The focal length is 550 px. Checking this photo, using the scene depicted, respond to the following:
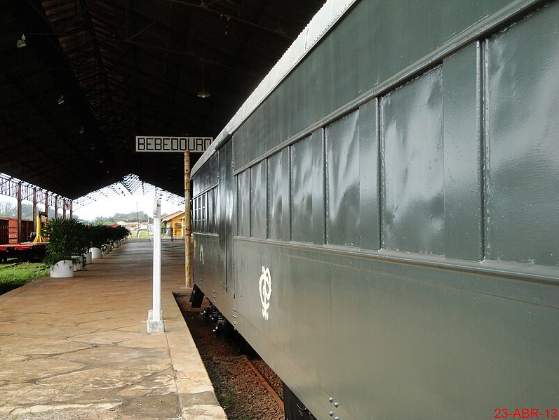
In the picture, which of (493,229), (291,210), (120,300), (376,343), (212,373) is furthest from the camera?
(120,300)

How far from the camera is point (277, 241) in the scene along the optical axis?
3.66 metres

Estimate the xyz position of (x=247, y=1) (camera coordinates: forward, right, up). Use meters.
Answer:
(11.51, -0.67, 4.35)

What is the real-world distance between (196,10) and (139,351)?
925cm

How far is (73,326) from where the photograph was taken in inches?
320

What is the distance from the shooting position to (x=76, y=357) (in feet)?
20.0

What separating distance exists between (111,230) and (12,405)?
35215mm

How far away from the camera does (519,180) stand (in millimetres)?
1382

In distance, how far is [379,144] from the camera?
218 centimetres

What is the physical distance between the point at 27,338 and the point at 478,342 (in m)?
6.92

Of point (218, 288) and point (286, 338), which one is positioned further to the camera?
point (218, 288)

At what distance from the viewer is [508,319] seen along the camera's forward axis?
140cm

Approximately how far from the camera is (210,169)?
24.8 feet

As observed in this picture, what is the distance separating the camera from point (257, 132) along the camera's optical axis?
4.47m

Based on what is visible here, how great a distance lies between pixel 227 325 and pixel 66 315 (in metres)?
3.28

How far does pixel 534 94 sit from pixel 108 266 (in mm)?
21590

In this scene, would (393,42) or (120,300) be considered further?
(120,300)

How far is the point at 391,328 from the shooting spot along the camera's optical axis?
80.4 inches

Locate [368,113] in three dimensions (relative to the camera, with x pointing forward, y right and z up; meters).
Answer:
(2.26, 0.37, 0.40)

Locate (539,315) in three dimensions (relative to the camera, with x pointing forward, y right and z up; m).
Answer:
(1.31, 0.62, -0.25)

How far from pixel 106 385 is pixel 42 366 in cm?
113

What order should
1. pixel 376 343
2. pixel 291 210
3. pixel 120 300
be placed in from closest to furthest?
pixel 376 343
pixel 291 210
pixel 120 300

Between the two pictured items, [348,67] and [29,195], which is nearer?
[348,67]
